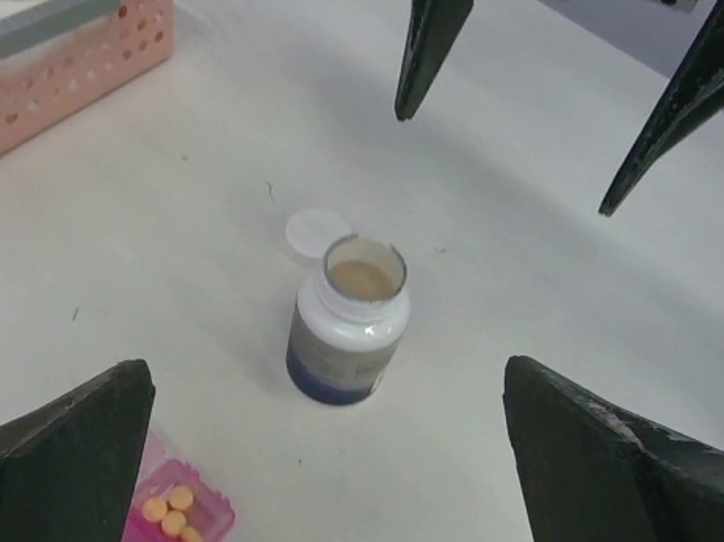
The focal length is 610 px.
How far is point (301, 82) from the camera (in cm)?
44.3
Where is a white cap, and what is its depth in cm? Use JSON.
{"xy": [314, 231], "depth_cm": 35.5}
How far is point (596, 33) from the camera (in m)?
0.602
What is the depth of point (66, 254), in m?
0.329
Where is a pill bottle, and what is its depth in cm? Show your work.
Location: (351, 309)
Opposite edges: (296, 304), (399, 338)
Apparent size = √((399 - 296)² + (338 - 304)²) = 108 px
Actual size ≈ 4.5 cm
Depth = focal length · actual size / apparent size = 610 · 4.5 / 108 = 25.4 cm
